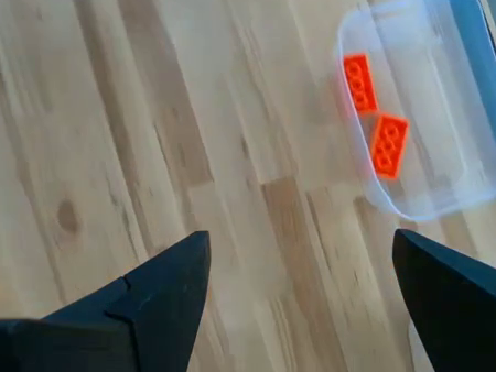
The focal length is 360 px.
Q1. If a crop mistakenly cut the orange block at 390,133 out of the photo, which half was kept, right or left?
A. right
B. left
A1. B

Q2. Suppose the robot wants the orange block at 390,133 to leave its view as fast as possible. Should it rotate the camera left or right?
A. left
B. right
A2. A

